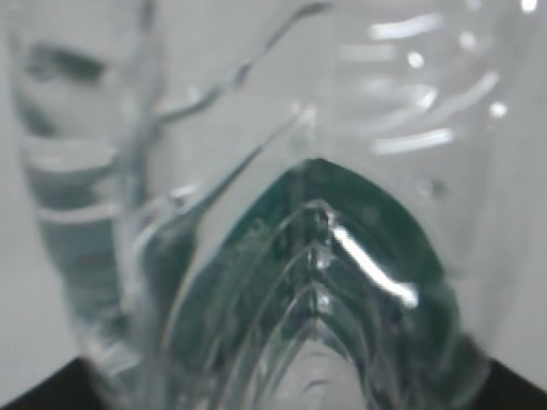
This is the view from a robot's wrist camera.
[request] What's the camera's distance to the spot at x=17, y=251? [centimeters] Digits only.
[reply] 23.8
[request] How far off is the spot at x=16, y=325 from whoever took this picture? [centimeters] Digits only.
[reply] 24.7
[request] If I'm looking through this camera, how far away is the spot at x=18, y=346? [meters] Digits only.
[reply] 0.250
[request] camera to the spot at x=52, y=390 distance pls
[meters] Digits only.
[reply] 0.074
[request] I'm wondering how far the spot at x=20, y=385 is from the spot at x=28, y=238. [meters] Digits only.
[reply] 0.072
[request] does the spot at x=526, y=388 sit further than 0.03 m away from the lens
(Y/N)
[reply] Y
